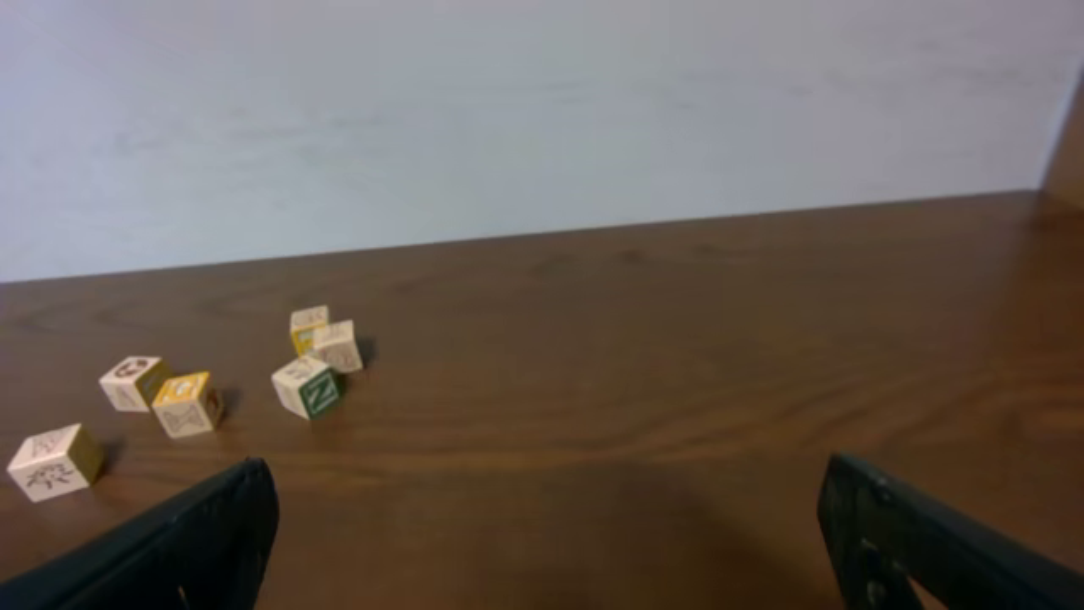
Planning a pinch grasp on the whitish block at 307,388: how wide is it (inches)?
1.6 in.
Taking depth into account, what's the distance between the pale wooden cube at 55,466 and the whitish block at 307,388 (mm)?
145 mm.
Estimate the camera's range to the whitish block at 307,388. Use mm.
371 mm.
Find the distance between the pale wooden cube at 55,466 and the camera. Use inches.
12.7 in.
